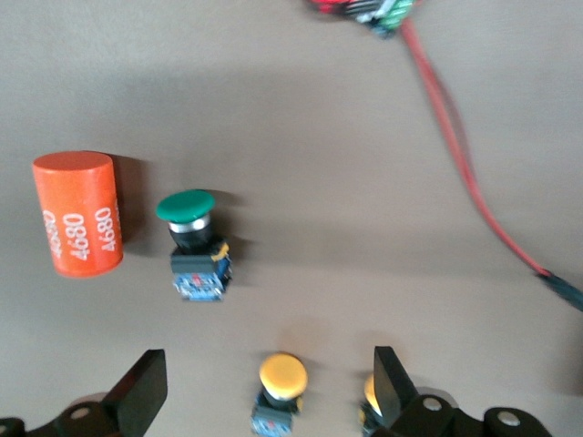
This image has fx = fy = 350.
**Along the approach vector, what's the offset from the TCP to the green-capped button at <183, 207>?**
~0.077 m

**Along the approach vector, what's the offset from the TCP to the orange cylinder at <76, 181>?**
~0.066 m

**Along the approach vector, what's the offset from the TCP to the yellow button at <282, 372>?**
~0.123 m

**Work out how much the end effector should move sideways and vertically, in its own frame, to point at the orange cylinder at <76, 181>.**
left by 0.129 m / up by 0.083 m

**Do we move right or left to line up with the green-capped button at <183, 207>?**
left

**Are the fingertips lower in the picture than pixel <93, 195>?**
yes

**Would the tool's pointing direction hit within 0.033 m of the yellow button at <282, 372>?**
no

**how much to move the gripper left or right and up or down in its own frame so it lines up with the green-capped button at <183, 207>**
left by 0.064 m / up by 0.066 m

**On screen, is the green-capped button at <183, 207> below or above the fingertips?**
above

